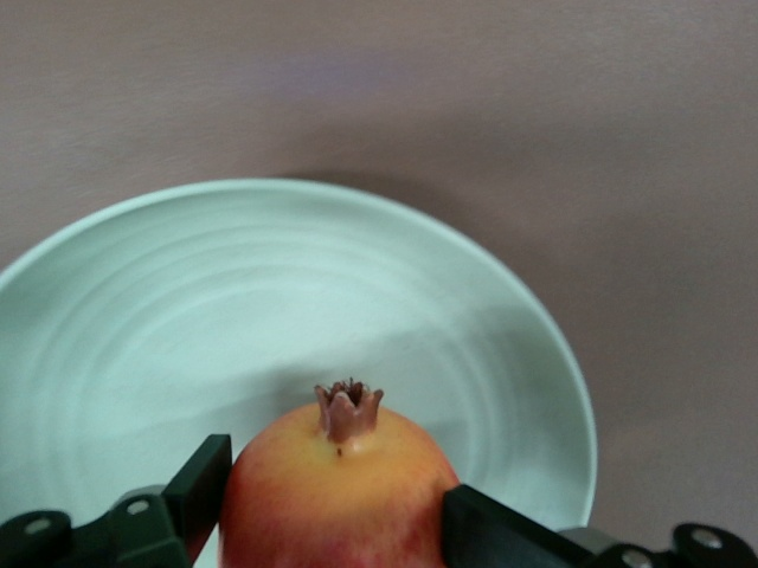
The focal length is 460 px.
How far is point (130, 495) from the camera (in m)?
0.114
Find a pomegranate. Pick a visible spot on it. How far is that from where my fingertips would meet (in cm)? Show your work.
Where the fingertips would meet: pixel (351, 452), depth ≈ 16.4 cm
Pomegranate: pixel (340, 484), depth ≈ 11.9 cm
Ahead = object depth - fingertip depth = 11.9 - 16.4 = -4.5 cm
Right of the fingertips ≈ 0.0 cm
Down from the fingertips ≈ -0.8 cm
Total distance = √(ahead² + right² + down²) = √((-4.5)² + 0.0² + (-0.8)²) = 4.6 cm
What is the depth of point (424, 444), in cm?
13.9
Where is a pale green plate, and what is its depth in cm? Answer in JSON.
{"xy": [185, 314], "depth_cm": 16.2}
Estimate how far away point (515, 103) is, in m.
0.154
